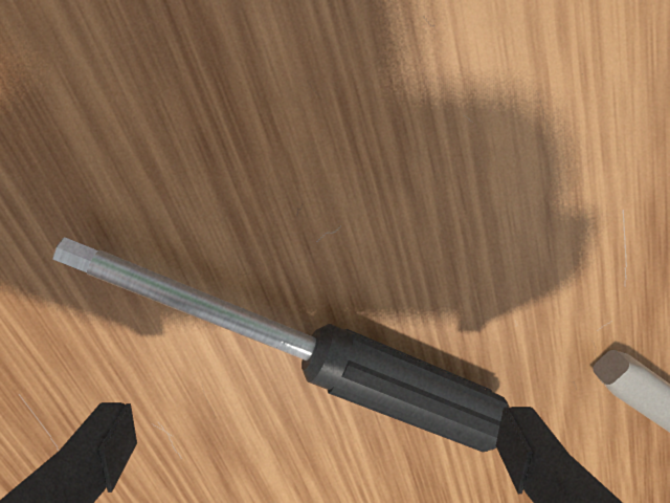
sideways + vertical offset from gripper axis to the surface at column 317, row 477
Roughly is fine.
Translate 0 cm left and 7 cm down.

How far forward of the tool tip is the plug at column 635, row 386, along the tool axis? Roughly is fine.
Approximately 3 cm.

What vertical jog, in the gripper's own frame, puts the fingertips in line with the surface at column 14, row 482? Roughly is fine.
The surface at column 14, row 482 is 6 cm down.

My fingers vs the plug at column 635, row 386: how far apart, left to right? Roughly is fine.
Best guess: 11 cm right.

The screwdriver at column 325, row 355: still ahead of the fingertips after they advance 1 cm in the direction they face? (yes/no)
Yes.

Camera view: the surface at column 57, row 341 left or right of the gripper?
Easy: left.

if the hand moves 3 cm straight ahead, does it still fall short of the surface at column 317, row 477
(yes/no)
Yes.

